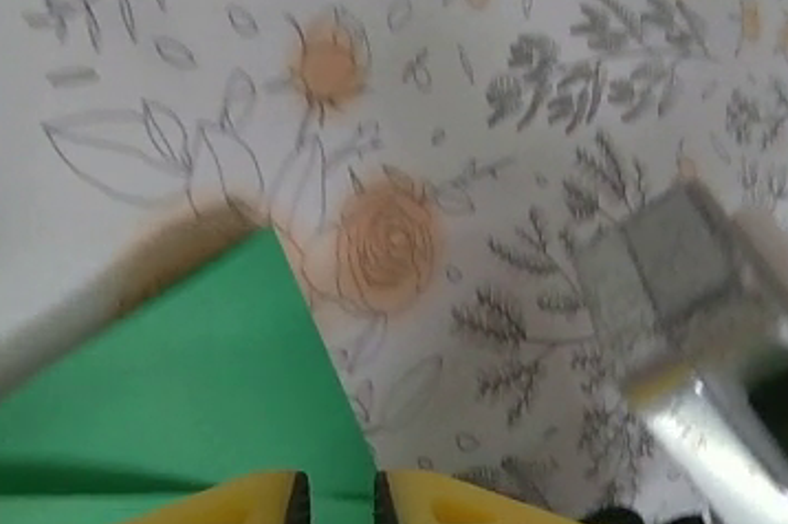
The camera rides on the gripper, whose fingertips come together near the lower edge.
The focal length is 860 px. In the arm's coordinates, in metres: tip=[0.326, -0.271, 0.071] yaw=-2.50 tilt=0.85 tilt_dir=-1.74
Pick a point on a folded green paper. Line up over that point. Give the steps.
Folded green paper: pixel (146, 393)
Spot straight below the gripper: (132, 441)
Error right in the image ≈ 0.003 m
Error up in the image ≈ 0.007 m
Image right, in the arm's axes = (cos(yaw), sin(yaw)) = (cos(-2.50), sin(-2.50)) = (-0.801, -0.598)
Image up, in the arm's axes = (-sin(yaw), cos(yaw)) = (0.598, -0.801)
Move = error right * image right + error up * image up = 0.003 * (-0.801, -0.598) + 0.007 * (0.598, -0.801) = (0.002, -0.007) m
New position = tip + move = (0.326, -0.271) + (0.002, -0.007) = (0.328, -0.278) m
Length of the move = sqrt(0.002^2 + (-0.007)^2) = 0.007 m
Lined up already (within 0.02 m)? 0.007 < 0.02, so yes
